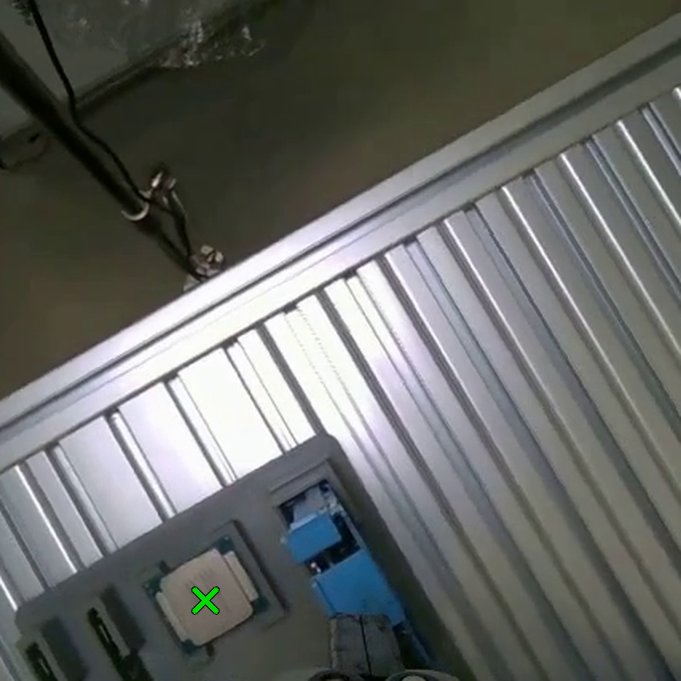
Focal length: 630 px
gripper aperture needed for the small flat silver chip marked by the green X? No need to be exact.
Around 49 mm
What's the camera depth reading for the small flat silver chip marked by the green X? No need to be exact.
Around 332 mm
